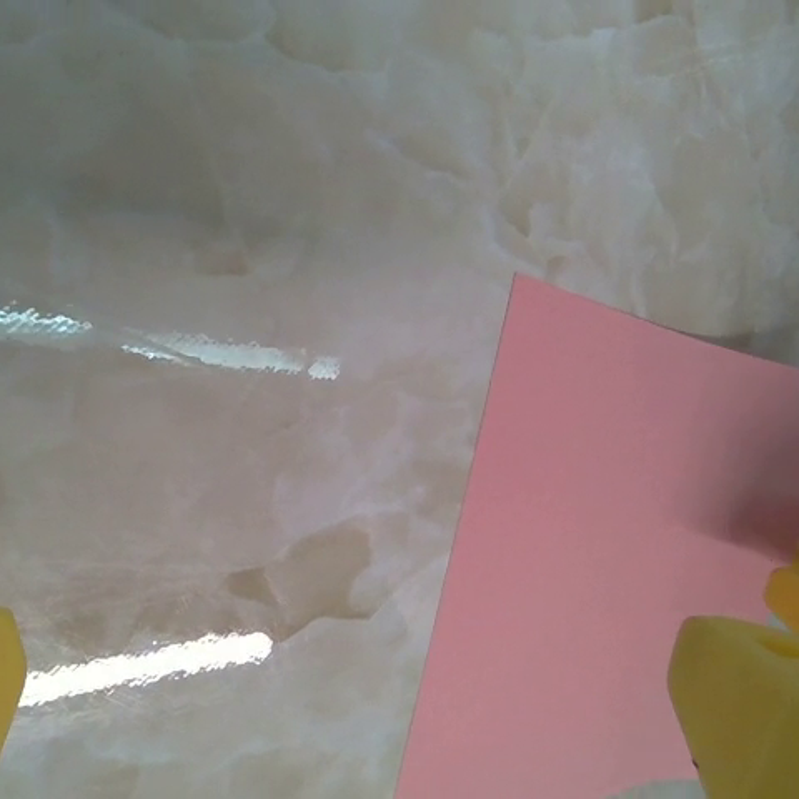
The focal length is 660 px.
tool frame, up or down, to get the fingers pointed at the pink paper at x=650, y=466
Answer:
down
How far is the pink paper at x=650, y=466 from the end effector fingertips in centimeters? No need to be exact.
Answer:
18 cm
